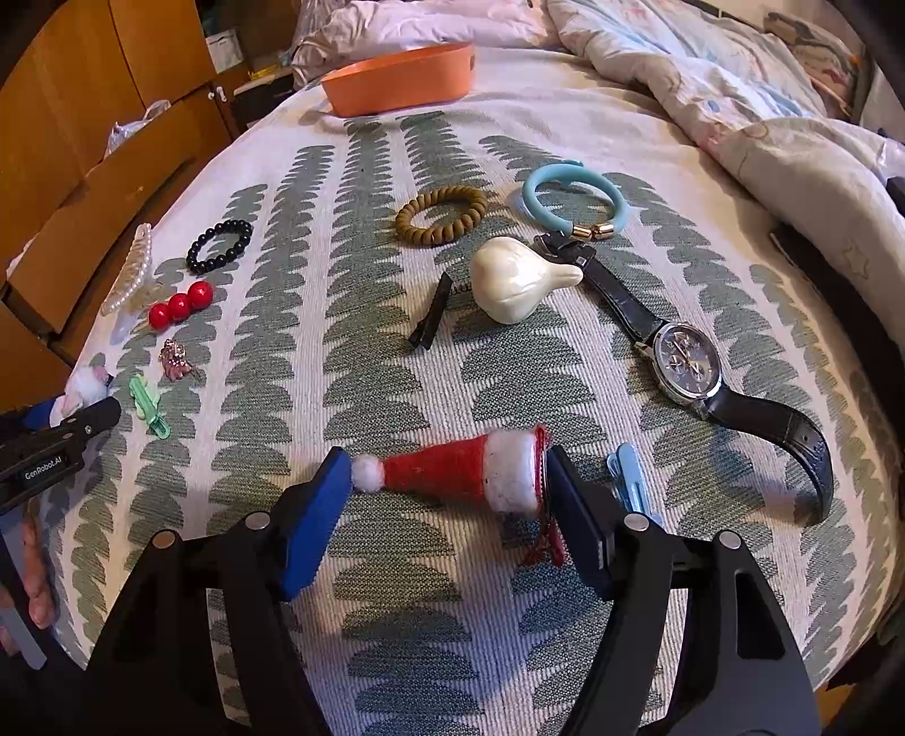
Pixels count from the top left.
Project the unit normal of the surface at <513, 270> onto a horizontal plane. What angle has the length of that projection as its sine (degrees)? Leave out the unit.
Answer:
33
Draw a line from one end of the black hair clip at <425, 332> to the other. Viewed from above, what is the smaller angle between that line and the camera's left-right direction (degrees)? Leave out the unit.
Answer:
66
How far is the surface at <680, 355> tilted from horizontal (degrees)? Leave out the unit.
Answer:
6
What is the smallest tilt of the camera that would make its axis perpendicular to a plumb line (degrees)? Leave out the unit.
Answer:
59
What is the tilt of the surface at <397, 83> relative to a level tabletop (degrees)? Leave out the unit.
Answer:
80
